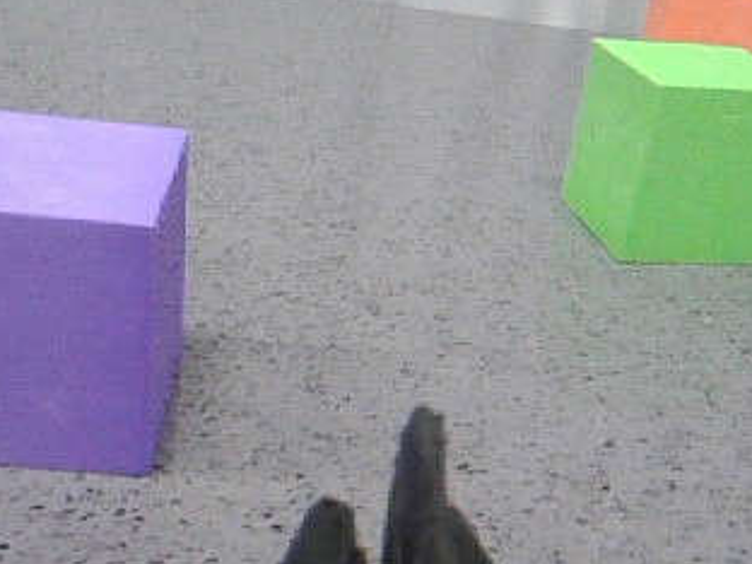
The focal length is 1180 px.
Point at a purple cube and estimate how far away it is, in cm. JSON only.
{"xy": [18, 239], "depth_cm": 23.2}
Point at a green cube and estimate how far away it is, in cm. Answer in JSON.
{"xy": [692, 145], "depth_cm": 38.6}
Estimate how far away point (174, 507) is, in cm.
24.9
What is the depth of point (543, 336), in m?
0.344
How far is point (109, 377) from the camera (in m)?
0.246
